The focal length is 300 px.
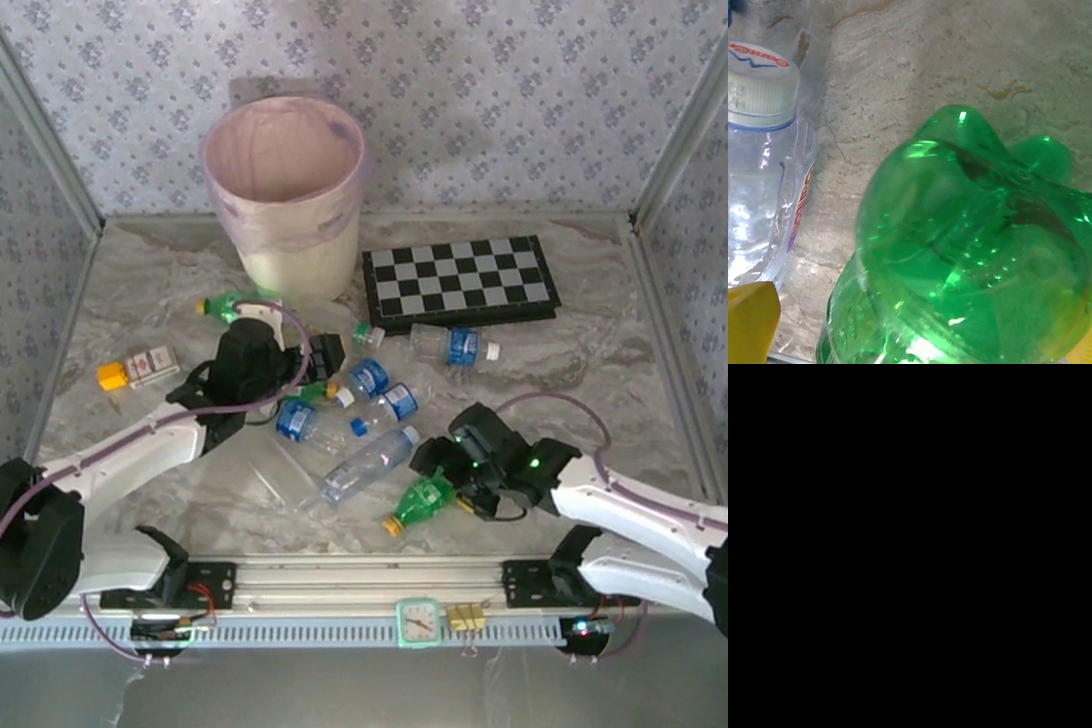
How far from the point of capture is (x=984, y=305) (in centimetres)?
6.8

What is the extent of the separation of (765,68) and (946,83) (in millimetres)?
61

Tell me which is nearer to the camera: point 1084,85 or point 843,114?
point 1084,85

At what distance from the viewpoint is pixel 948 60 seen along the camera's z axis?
3.67 inches

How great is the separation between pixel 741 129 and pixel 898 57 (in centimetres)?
5.9

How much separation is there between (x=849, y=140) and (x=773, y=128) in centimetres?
3.2

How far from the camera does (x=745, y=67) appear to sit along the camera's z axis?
97mm

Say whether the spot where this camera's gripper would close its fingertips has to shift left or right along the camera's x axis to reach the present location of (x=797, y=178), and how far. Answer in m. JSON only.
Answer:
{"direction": "left", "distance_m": 0.048}

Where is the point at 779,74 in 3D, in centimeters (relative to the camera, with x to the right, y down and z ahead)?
(-4.5, -3.7, 10.2)

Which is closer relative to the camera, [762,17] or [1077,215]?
[1077,215]

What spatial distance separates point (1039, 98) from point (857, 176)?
8.2 centimetres

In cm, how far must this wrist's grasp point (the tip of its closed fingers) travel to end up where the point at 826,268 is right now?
10.2

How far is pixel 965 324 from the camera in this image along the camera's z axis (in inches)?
2.70

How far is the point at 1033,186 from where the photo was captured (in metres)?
0.08

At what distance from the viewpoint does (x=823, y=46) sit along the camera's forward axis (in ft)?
0.38

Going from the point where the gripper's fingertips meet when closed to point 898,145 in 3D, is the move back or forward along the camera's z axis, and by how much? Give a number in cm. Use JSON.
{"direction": "forward", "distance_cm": 2.1}

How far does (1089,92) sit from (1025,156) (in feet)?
0.08

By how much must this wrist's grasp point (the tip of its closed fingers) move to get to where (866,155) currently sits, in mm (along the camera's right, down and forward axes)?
(-20, -47, 33)

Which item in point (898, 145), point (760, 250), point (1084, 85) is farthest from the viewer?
point (760, 250)

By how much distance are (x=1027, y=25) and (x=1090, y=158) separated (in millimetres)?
41

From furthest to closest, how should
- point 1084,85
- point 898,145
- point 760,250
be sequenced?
1. point 760,250
2. point 898,145
3. point 1084,85

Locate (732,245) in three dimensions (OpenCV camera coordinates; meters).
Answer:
(-0.078, 0.028, 0.129)

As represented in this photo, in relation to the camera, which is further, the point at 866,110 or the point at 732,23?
the point at 732,23

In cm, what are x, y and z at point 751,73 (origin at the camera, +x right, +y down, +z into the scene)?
(-5.2, -3.5, 9.6)

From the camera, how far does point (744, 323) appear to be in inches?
3.05

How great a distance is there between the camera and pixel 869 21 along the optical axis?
4.03 inches

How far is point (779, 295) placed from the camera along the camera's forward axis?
230mm
